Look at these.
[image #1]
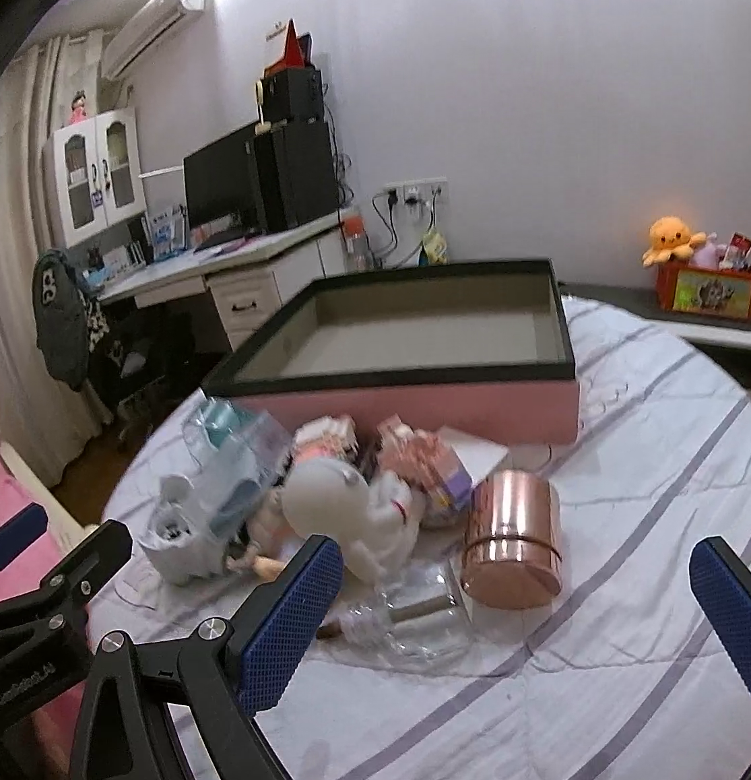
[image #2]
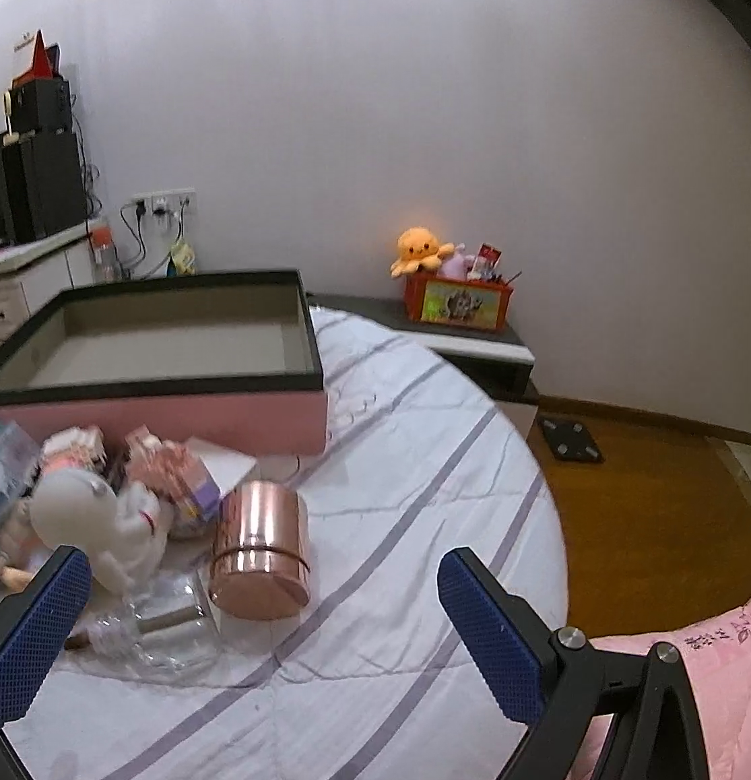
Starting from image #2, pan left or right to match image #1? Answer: Left.
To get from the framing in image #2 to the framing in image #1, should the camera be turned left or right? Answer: Left.
